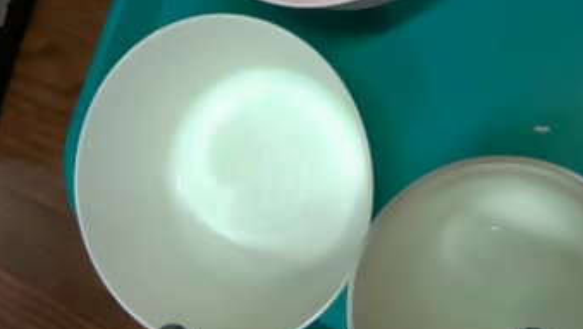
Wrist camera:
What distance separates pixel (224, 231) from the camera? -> 24.9 cm
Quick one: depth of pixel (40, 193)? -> 29.8 cm
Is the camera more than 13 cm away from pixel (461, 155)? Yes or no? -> yes
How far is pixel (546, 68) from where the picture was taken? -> 20.1 cm
